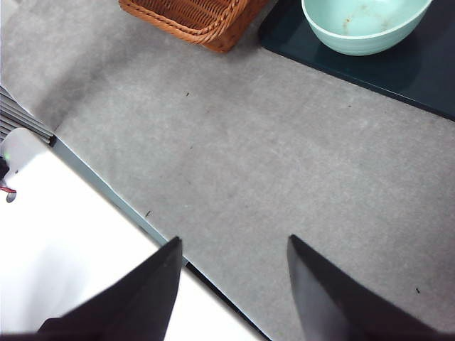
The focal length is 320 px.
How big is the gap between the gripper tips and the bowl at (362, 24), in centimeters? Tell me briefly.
Close to 32.9 cm.
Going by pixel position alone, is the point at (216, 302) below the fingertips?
Yes.
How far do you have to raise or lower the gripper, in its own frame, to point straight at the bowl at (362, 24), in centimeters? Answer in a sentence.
The gripper should go 9.3 cm up.
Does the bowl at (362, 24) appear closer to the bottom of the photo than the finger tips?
No.
